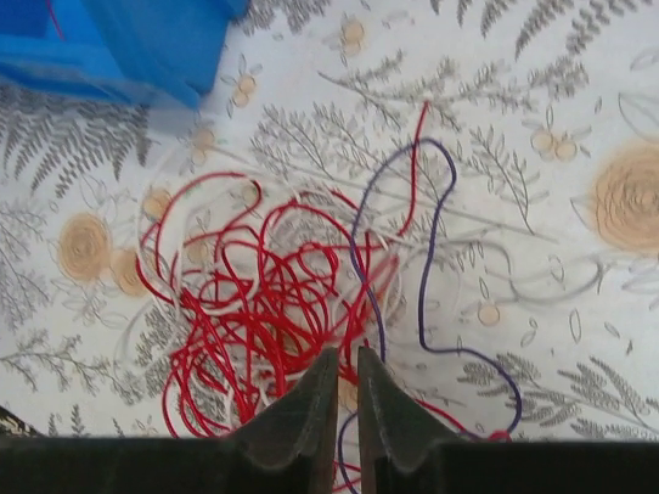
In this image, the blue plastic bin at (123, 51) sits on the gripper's left.
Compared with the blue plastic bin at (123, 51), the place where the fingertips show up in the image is lower.
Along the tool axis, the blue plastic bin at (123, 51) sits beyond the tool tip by 12 cm.
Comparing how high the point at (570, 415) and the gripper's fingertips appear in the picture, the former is lower.
